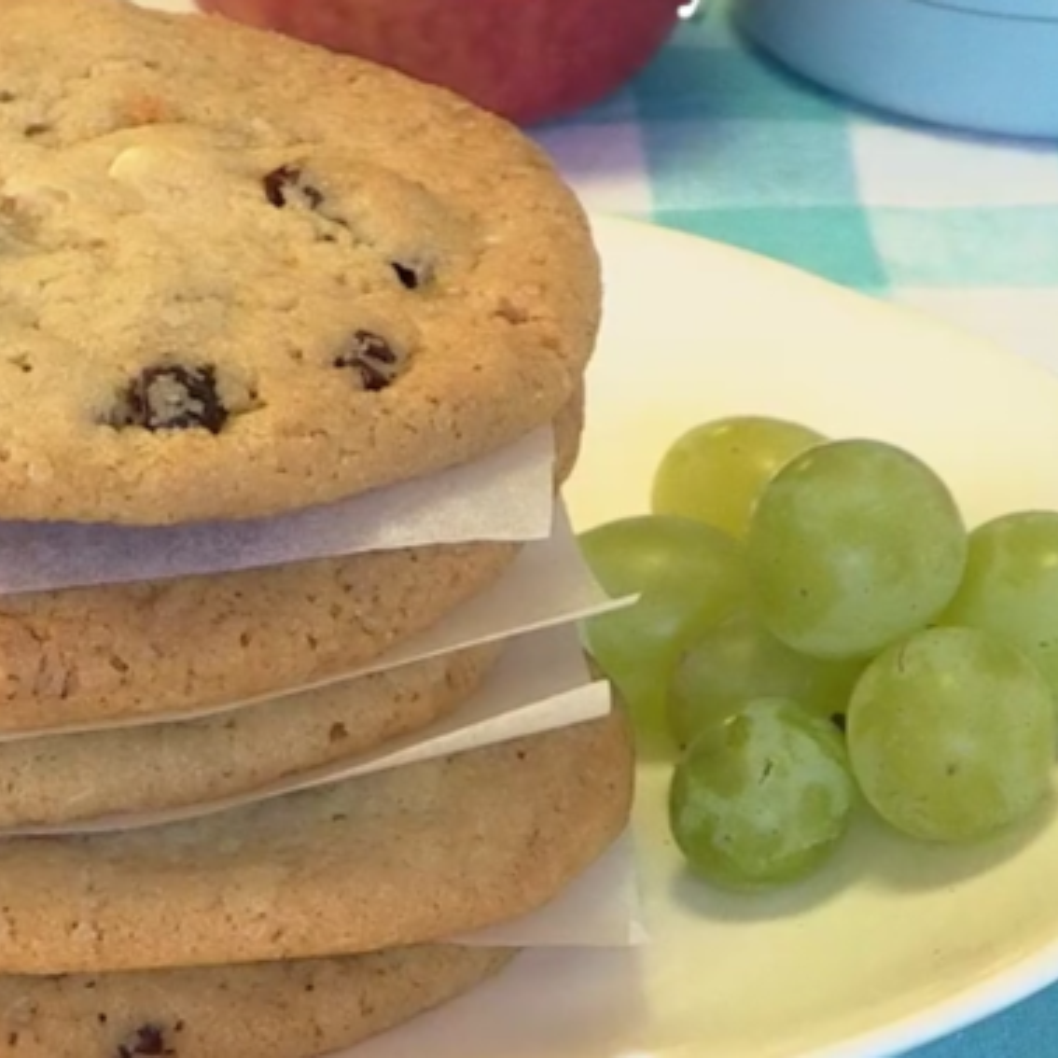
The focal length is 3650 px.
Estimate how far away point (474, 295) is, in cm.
31.0
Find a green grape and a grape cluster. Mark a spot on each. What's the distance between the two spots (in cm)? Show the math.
Green grape: at (664, 605), depth ≈ 34.8 cm
Grape cluster: at (852, 647), depth ≈ 33.4 cm
Gap in the image plane ≈ 1.6 cm
Depth gap = 34.8 - 33.4 = 1.4 cm
Straight-line distance = √(gap in the image plane² + depth gap²) = √(1.6² + 1.4²) = 2.1 cm
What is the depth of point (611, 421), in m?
0.386
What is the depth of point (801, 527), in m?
0.333
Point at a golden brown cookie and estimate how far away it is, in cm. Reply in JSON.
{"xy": [93, 885], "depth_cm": 29.8}
